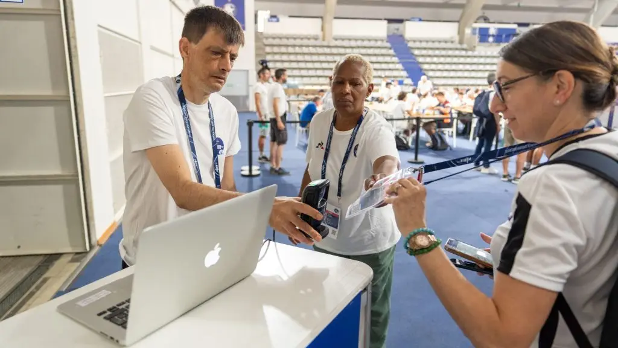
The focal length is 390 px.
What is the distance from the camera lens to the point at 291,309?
0.97 metres

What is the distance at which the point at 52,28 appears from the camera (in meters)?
2.79

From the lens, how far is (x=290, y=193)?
4.90 m

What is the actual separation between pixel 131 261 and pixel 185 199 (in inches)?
14.5

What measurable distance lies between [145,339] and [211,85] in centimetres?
89

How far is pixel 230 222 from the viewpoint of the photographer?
0.91 metres

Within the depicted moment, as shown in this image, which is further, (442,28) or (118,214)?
(442,28)

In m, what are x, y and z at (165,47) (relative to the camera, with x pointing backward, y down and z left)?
(-6.15, -1.98, 2.24)

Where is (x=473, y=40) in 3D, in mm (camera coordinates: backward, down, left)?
(-20953, -7119, -8758)

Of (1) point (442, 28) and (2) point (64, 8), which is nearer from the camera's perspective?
(2) point (64, 8)

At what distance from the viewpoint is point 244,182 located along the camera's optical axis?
17.5ft

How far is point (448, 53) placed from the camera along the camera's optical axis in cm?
2095

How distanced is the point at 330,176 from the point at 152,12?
4.48m

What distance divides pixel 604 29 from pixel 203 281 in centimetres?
2617

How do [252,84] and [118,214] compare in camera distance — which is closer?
[118,214]

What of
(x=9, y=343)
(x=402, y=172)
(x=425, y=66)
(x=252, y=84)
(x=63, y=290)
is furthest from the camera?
(x=425, y=66)

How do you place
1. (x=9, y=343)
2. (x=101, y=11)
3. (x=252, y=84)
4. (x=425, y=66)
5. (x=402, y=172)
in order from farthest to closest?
(x=425, y=66) > (x=252, y=84) > (x=101, y=11) > (x=402, y=172) > (x=9, y=343)

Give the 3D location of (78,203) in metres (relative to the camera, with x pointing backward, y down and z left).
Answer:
(-3.08, 0.23, 1.81)

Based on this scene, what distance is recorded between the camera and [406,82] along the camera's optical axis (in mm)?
19516

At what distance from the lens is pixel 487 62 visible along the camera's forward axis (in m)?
20.6

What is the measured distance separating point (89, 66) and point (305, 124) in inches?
213

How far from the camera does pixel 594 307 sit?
80 centimetres

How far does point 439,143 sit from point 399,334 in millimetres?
6721
